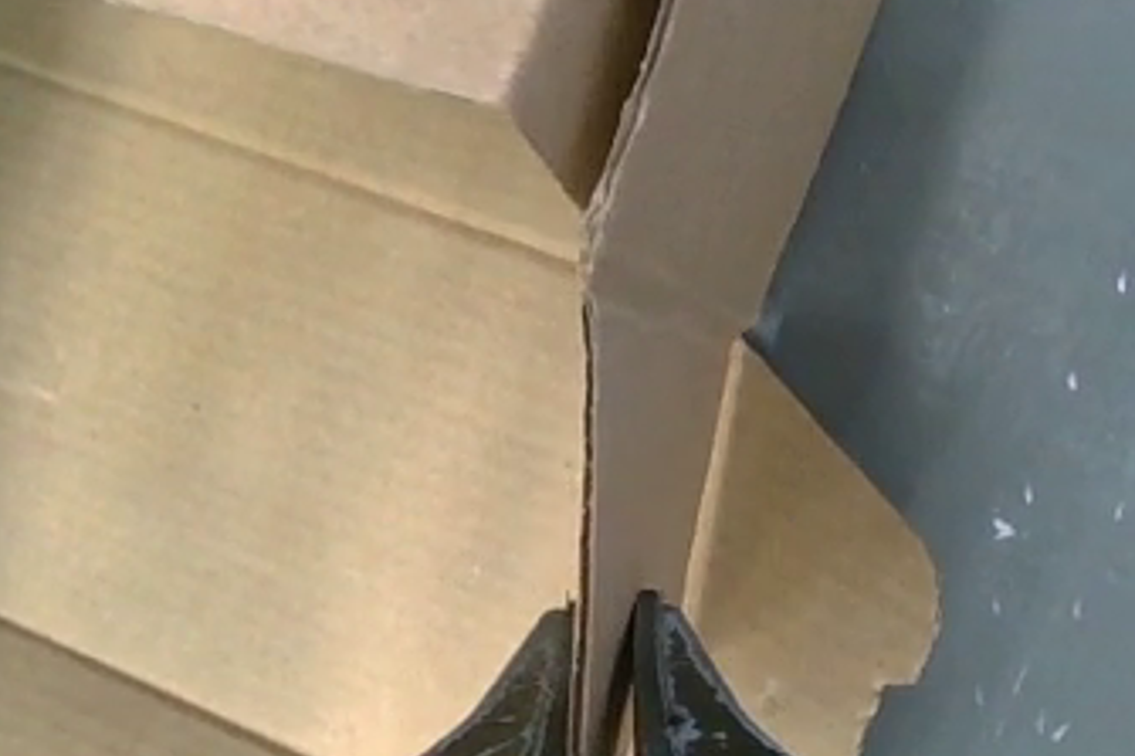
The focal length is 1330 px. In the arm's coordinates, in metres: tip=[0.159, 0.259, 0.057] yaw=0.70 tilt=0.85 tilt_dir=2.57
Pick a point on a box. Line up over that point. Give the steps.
Box: pixel (42, 239)
Spot straight below the gripper: (614, 632)
Offset right in the image ≈ -0.111 m
Offset up in the image ≈ 0.049 m
Image right, in the arm's axes = (cos(yaw), sin(yaw)) = (cos(0.70), sin(0.70)) = (0.765, 0.644)
Image up, in the arm's axes = (-sin(yaw), cos(yaw)) = (-0.644, 0.765)
Move = offset right × image right + offset up × image up = -0.111 × (0.765, 0.644) + 0.049 × (-0.644, 0.765) = (-0.116, -0.034) m
Target = tip + move = (0.159, 0.259) + (-0.116, -0.034) = (0.043, 0.225) m
Length of the move = √((-0.116)² + (-0.034)²) = 0.121 m
Lined up before the move (within 0.02 m)? 0.121 ≥ 0.02, so no
